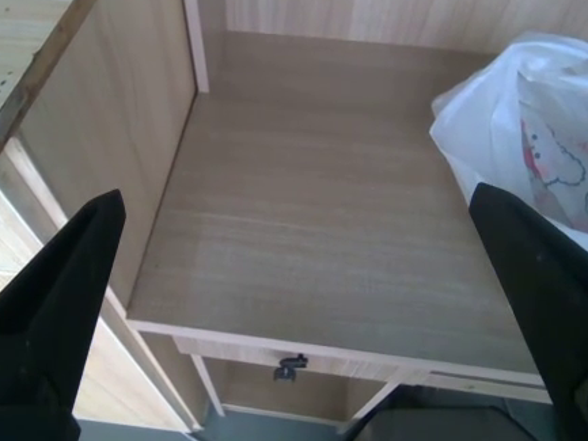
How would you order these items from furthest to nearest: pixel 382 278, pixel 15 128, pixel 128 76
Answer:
1. pixel 382 278
2. pixel 128 76
3. pixel 15 128

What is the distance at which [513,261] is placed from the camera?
0.115m

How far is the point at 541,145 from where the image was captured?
1.843ft

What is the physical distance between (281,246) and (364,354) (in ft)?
0.436

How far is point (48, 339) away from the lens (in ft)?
0.275

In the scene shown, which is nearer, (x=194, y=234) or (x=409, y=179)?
(x=194, y=234)

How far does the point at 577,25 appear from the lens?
0.637 m

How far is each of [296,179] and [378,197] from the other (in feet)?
0.306

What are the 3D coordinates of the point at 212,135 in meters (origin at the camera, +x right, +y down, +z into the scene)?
(-0.101, -0.105, 0.551)

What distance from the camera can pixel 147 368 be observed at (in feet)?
1.741

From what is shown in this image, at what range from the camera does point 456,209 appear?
1.700 ft

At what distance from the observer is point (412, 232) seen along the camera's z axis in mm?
496

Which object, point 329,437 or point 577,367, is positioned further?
point 329,437

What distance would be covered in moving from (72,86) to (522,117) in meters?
0.504

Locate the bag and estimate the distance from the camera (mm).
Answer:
(580, 132), 572 mm

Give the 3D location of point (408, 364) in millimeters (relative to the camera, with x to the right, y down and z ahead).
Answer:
(103, 132, 427)

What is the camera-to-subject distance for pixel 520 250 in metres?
0.111

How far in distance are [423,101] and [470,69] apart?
102 millimetres
